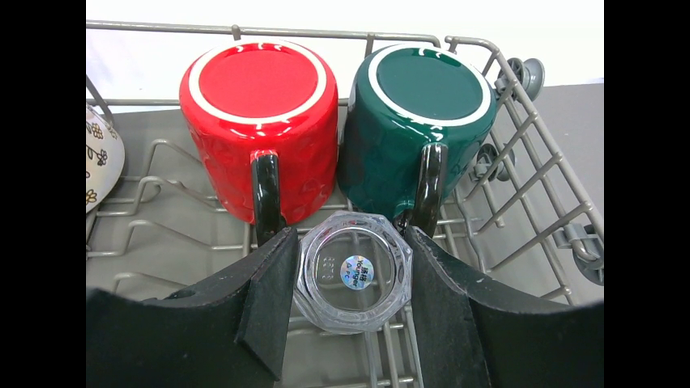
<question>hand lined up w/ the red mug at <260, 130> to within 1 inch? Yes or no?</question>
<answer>No.</answer>
